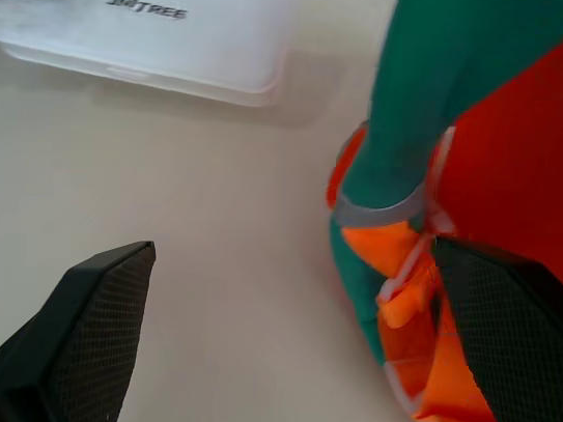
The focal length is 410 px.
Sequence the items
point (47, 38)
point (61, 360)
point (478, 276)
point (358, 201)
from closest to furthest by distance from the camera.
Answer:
point (61, 360), point (478, 276), point (358, 201), point (47, 38)

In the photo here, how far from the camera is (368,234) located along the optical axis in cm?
14.7

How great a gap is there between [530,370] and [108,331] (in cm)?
7.2

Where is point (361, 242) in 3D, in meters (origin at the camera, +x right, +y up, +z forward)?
(0.029, -0.011, 0.149)

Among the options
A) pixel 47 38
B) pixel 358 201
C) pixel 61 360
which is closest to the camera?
pixel 61 360

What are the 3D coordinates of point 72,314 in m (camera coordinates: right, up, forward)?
(-0.033, -0.016, 0.062)

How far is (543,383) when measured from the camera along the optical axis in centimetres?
6.5

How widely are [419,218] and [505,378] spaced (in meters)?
0.076

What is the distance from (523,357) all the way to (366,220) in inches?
3.02

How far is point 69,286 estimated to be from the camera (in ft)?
0.224

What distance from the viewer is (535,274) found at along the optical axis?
2.91 inches

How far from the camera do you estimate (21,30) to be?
23.8 centimetres

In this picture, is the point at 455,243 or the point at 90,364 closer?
the point at 90,364

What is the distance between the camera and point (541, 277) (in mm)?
73

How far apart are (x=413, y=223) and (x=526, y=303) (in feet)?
0.245

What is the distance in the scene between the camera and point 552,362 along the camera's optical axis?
64 mm

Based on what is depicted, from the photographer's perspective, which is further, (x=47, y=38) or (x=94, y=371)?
(x=47, y=38)

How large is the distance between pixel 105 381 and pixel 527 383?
0.072 meters

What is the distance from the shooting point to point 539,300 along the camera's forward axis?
68 millimetres

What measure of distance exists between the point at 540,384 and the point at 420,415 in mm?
88

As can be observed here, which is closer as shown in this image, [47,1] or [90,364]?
[90,364]

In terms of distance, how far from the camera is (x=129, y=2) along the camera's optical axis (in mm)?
265

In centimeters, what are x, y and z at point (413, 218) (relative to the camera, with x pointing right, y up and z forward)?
(4.5, -0.3, 14.2)
